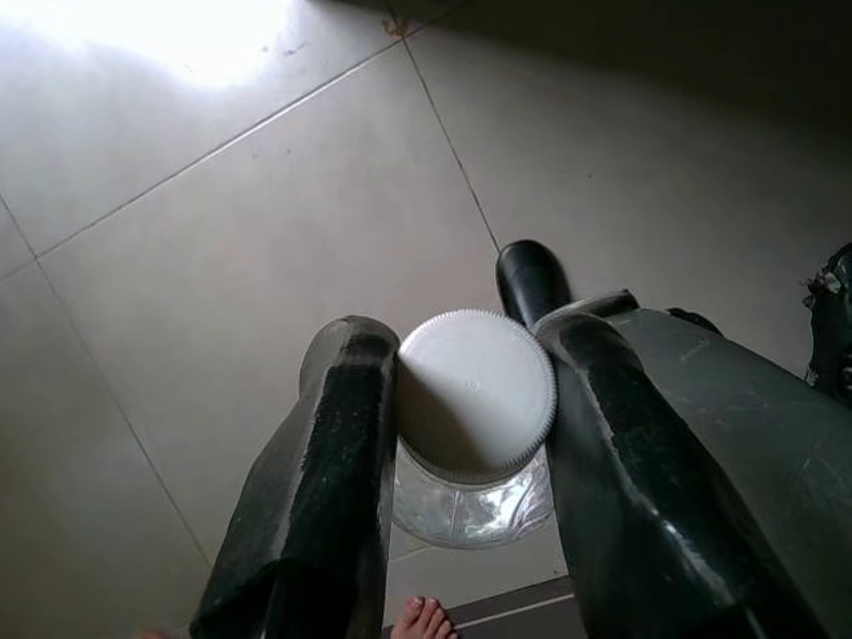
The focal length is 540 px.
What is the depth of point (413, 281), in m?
0.650
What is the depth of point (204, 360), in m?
0.704
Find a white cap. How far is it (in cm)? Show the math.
Pixel: (474, 378)
Edge pixels: (475, 310), (475, 482)
Size in pixels = 482 - 310 = 172 px
Real size ≈ 2.8 cm
Depth = focal length × real size / size in pixels = 540 × 2.8 / 172 = 8.8 cm
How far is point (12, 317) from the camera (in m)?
0.732
